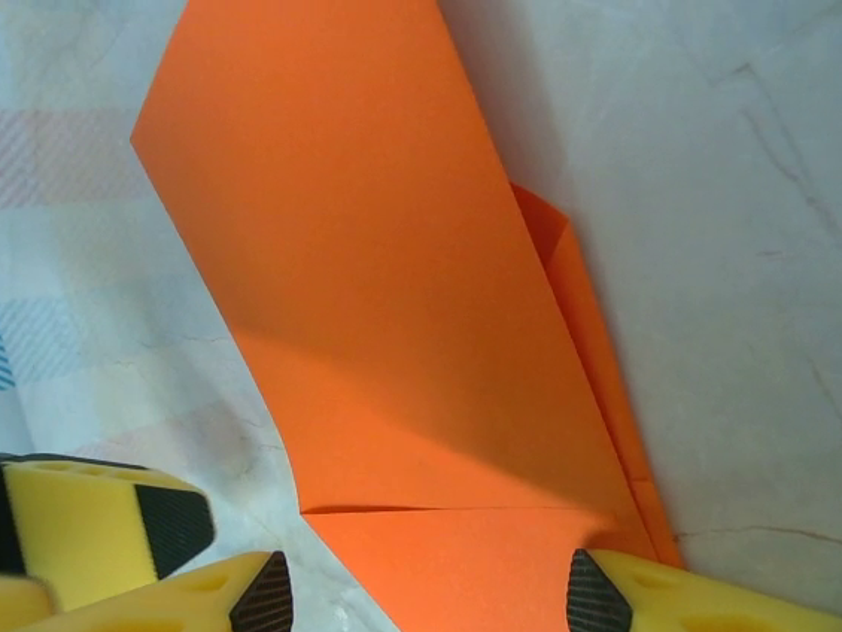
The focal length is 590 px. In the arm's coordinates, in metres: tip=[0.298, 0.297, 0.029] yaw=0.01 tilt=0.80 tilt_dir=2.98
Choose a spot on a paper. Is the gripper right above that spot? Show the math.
Paper: at (398, 374)
Where the gripper would land: (498, 533)
Error right in the picture ≈ -0.024 m
Error up in the picture ≈ 0.024 m
Picture right, in the arm's axes = (cos(yaw), sin(yaw)) = (cos(0.01), sin(0.01)) = (1.000, 0.010)
Picture up, in the arm's axes = (-sin(yaw), cos(yaw)) = (-0.010, 1.000)
Move = error right × picture right + error up × picture up = -0.024 × (1.000, 0.010) + 0.024 × (-0.010, 1.000) = (-0.024, 0.024) m
New position = tip + move = (0.298, 0.297) + (-0.024, 0.024) = (0.274, 0.321) m
Length of the move = √((-0.024)² + 0.024²) = 0.034 m
Lined up (within 0.02 m)? 0.034 ≥ 0.02, so no
